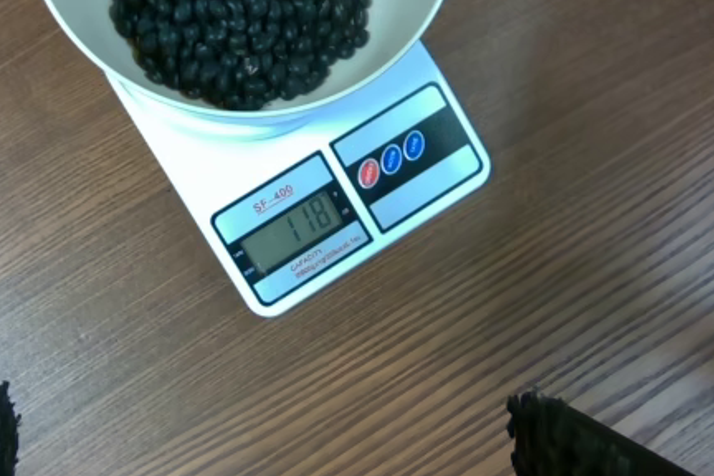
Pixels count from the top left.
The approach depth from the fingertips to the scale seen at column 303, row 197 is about 19 cm.
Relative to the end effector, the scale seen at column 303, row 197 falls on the right.
